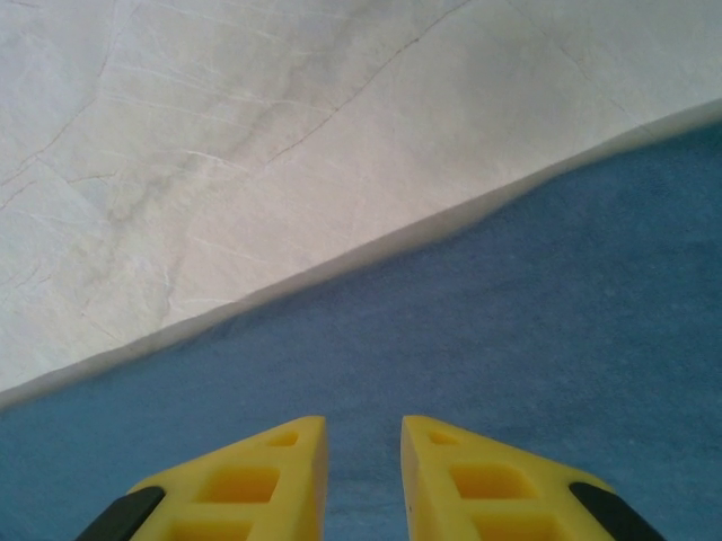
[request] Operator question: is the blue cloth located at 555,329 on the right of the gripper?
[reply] Yes
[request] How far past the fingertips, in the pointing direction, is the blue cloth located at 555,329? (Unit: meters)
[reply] 0.053 m
